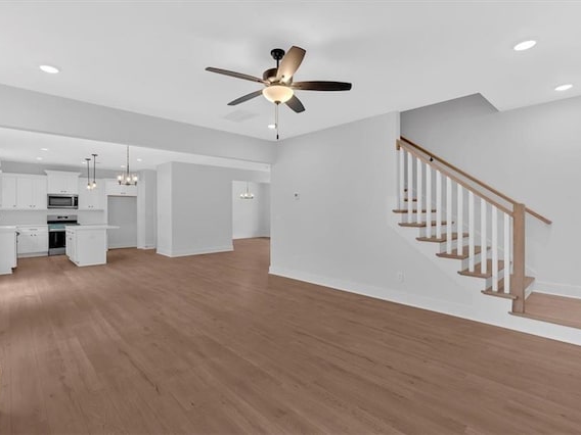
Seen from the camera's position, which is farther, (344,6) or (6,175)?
(6,175)

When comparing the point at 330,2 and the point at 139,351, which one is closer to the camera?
the point at 330,2

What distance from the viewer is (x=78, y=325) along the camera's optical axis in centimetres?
348

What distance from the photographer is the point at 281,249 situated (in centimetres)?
620

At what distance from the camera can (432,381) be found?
7.76 feet

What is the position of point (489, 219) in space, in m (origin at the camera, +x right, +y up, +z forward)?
(3.03, -0.02, 4.71)

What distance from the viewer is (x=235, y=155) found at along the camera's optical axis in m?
5.55

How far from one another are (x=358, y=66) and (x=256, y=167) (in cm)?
728

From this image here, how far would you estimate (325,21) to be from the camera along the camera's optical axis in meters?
2.30

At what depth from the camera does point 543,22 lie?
2340 mm

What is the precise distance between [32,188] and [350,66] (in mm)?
9744

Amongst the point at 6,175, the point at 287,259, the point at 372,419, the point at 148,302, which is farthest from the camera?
the point at 6,175

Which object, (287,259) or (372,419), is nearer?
(372,419)

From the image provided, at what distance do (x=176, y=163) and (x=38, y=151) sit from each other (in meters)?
3.12

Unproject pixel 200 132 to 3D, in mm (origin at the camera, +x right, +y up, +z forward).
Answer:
(-1501, 1431, 5080)

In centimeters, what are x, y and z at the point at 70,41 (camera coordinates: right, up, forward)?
(-185, 148, 252)

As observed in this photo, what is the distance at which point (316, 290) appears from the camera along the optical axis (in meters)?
5.05

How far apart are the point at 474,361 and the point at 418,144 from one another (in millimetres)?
3687

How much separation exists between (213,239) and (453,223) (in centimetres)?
687

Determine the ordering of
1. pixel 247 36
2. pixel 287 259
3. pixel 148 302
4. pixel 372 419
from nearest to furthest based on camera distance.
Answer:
pixel 372 419 → pixel 247 36 → pixel 148 302 → pixel 287 259

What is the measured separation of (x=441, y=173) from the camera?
4140mm

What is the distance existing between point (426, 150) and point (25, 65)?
521 cm

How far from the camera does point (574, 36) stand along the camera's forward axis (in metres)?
2.53
